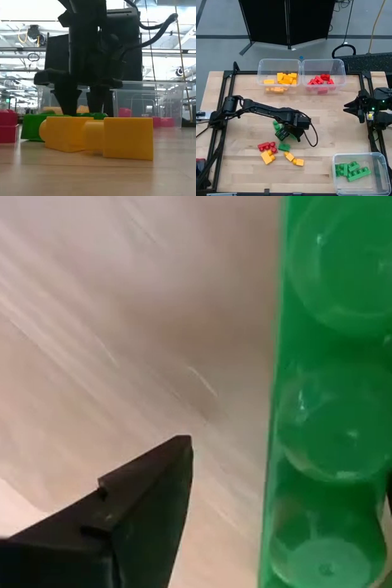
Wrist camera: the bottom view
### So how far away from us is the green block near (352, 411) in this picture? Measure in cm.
7

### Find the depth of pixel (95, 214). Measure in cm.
11

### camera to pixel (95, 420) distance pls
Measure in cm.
13

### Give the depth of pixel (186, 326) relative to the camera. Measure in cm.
11

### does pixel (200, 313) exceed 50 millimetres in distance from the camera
yes

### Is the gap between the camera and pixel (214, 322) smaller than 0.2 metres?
yes

